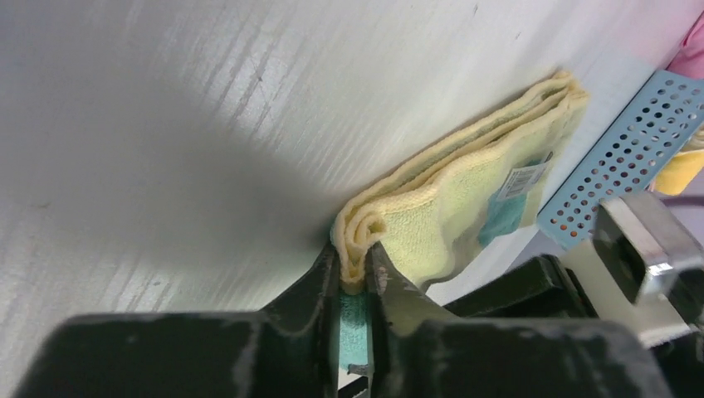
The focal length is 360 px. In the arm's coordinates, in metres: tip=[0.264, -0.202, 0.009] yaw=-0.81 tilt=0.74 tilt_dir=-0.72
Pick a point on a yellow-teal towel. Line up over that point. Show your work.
Yellow-teal towel: at (423, 211)
Going straight down, the gripper lands at: (345, 238)
Gap right in the picture ≈ 0.031 m
Gap up in the picture ≈ 0.008 m
Picture right, in the arm's axes = (cos(yaw), sin(yaw)) = (cos(-0.81), sin(-0.81)) = (0.689, -0.724)
Picture up, in the arm's axes = (-sin(yaw), cos(yaw)) = (0.724, 0.689)
Move = gap right × picture right + gap up × picture up = 0.031 × (0.689, -0.724) + 0.008 × (0.724, 0.689) = (0.027, -0.017) m
Goal = tip + move = (0.264, -0.202) + (0.027, -0.017) = (0.291, -0.219) m
Distance to move = √(0.027² + (-0.017)²) = 0.032 m
Already lined up (within 0.02 m)? 0.032 ≥ 0.02, so no
